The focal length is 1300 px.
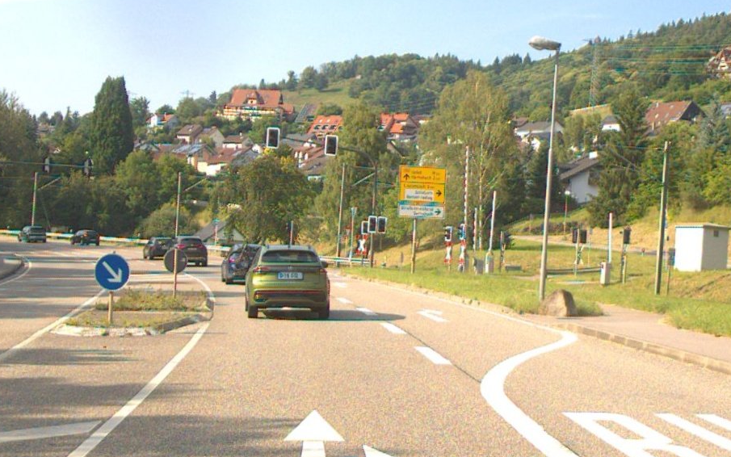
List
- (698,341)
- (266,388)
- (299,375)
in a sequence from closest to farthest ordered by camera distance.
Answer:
(266,388), (299,375), (698,341)

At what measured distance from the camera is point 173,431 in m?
11.2

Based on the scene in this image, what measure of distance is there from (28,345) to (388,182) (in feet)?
120

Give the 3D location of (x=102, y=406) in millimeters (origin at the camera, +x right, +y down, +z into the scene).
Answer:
(-2590, 1671, 12871)

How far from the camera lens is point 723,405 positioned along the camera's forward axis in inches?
533

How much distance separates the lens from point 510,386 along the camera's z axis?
15167mm

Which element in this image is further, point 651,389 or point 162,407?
point 651,389

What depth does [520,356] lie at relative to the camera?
19.5 m

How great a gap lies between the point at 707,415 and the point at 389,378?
4.37m

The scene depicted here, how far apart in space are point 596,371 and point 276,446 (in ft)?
26.5

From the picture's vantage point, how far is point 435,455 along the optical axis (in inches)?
395

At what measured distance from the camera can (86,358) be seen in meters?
18.0

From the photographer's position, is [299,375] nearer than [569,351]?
Yes

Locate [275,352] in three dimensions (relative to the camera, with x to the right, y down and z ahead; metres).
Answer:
(-1.34, 1.76, 19.43)

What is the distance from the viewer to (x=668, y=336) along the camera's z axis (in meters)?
23.3

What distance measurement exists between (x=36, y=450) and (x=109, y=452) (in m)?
0.60

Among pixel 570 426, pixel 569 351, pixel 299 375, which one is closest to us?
pixel 570 426

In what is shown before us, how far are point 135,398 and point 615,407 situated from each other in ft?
16.3

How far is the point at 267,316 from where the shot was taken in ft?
85.6

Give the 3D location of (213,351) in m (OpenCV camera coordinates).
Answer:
(-2.26, 1.75, 19.42)

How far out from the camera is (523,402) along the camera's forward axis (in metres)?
13.7

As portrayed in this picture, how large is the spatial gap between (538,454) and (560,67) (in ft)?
79.4
